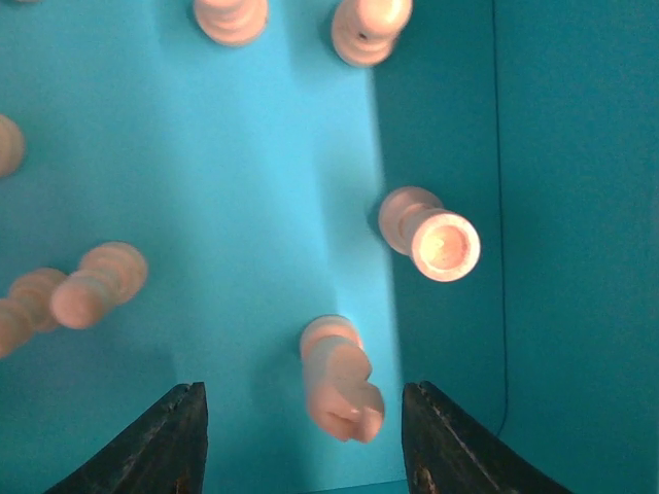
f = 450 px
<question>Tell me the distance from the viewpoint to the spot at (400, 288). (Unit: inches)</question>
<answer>I'd say 4.8 inches.</answer>
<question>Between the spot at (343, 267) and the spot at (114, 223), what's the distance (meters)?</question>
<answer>Looks like 0.061 meters.</answer>
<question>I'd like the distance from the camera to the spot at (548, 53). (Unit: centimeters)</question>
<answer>8.8 centimeters, roughly.</answer>
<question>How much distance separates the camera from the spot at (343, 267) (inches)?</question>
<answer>Close to 4.7 inches.</answer>
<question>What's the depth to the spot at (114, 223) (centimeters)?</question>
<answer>Approximately 11.1 centimeters.</answer>
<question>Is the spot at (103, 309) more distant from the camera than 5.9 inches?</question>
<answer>no</answer>
